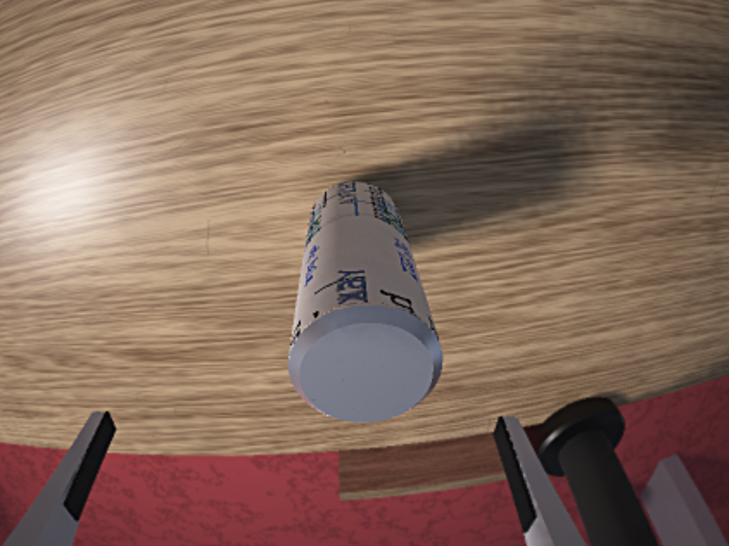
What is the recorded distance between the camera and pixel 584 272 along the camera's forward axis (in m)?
0.29

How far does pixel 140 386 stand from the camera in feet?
1.06

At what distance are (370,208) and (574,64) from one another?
14.8 centimetres

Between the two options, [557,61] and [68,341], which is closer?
[557,61]

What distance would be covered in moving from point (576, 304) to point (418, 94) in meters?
0.19

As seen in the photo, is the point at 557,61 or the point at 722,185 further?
the point at 722,185

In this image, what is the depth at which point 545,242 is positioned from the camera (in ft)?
0.92

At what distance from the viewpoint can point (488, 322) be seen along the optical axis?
1.009 ft

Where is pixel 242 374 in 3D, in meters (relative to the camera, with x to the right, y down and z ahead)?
(-0.088, 0.074, 0.320)

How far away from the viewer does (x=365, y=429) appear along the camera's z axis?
1.159 ft

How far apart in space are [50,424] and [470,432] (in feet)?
1.27

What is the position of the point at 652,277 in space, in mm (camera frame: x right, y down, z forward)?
(217, 4, 299)

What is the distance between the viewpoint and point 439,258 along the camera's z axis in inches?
11.09

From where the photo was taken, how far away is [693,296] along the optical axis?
31.1cm

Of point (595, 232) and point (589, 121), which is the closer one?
point (589, 121)

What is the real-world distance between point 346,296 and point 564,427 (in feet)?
0.95

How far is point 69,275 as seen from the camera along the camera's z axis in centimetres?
27.4
